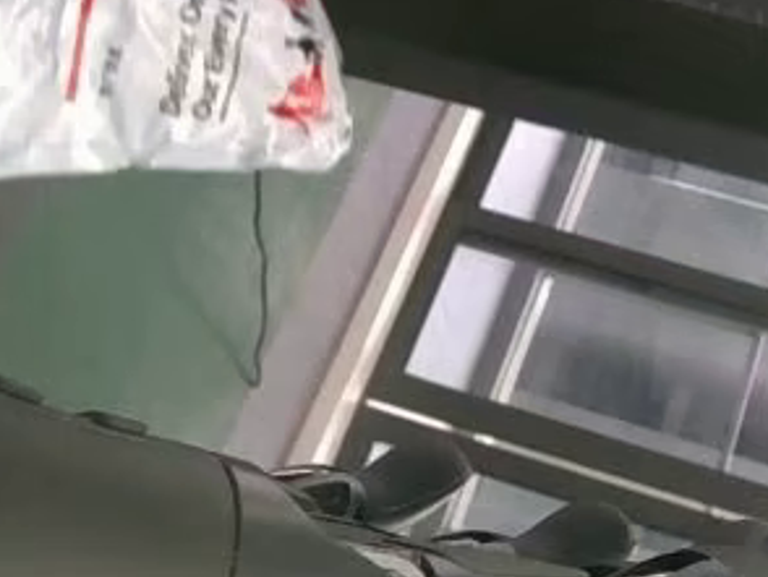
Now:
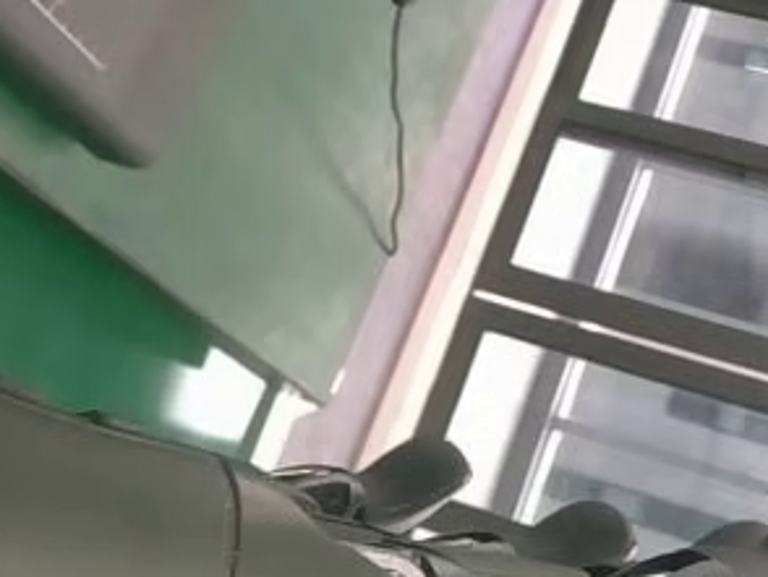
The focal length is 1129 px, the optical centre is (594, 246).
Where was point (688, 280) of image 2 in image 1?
[588, 386]
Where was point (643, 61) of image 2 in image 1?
[546, 170]
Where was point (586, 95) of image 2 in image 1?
[487, 203]
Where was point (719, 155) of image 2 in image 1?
[619, 268]
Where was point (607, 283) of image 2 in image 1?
[504, 393]
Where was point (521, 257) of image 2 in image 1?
[415, 366]
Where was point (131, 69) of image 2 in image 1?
out of view
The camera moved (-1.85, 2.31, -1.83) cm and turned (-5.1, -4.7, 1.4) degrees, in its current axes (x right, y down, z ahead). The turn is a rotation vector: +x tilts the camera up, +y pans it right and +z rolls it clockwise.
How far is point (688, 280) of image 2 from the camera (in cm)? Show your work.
In image 1: (588, 386)
Lens distortion: small
Without the rotation = (588, 386) rotated by (5.1, 4.7, -1.4) degrees = (683, 284)
Shift in x = 683 - 688 = -5 px, too small to triangulate
Estimated depth ~ 292.9 cm
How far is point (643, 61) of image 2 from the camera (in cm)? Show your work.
In image 1: (546, 170)
Lens distortion: small
Without the rotation = (546, 170) rotated by (5.1, 4.7, -1.4) degrees = (636, 68)
Shift in x = 636 - 643 = -7 px, too small to triangulate
Estimated depth ~ 320.0 cm
